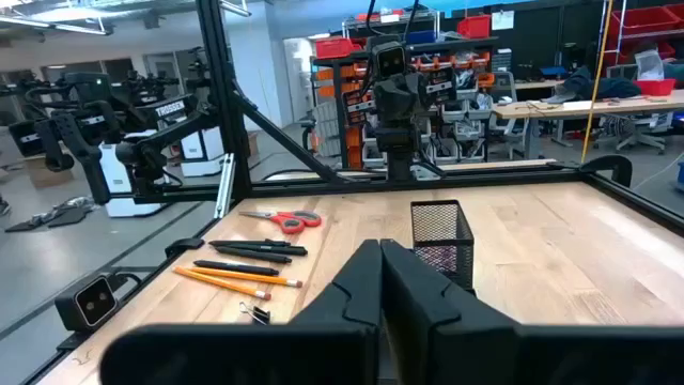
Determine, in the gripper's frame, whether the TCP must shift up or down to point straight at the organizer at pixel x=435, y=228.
Move the gripper down.
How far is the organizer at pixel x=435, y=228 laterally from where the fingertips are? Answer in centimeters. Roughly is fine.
Probably 9 cm to the right.
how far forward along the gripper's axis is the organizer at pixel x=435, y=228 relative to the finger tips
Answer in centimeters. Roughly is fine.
25 cm from the fingertips.
